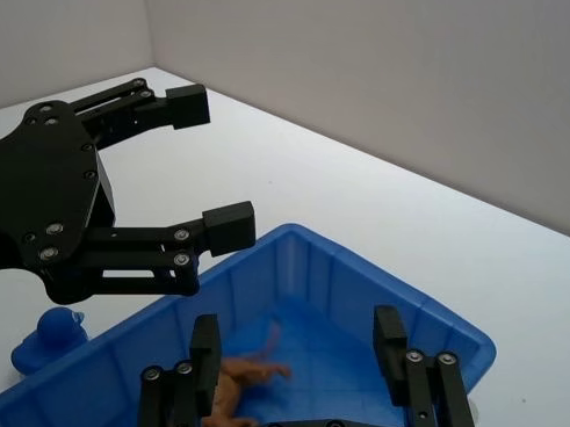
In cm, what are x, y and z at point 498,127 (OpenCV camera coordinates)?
(22.6, -9.2, 48.1)

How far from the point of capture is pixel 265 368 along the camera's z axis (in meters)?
0.320

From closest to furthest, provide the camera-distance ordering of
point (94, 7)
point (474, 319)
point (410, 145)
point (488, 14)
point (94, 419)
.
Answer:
point (94, 419)
point (474, 319)
point (488, 14)
point (410, 145)
point (94, 7)

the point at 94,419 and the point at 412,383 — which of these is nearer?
the point at 412,383

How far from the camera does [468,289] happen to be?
0.410 meters

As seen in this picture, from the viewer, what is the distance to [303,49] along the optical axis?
0.613 meters

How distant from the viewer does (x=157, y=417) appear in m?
0.134

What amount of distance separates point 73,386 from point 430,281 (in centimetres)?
30.1

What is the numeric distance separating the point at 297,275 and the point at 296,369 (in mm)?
77

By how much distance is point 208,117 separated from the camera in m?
0.221

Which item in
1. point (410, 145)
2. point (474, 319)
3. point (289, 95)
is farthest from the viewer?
point (289, 95)

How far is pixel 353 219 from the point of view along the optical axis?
49.2 cm

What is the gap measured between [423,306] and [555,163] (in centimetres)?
26.3

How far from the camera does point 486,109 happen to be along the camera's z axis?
482 mm

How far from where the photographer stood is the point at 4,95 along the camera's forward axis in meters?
0.710

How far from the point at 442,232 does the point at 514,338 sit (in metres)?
0.137

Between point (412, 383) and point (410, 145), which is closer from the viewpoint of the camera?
point (412, 383)

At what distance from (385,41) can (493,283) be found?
29.6 cm

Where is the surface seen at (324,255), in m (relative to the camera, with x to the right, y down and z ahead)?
(0.030, 0.032, 0.347)

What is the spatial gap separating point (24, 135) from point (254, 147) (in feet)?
1.458

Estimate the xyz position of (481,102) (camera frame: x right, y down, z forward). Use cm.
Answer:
(20.8, -11.8, 48.3)

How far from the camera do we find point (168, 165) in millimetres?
576
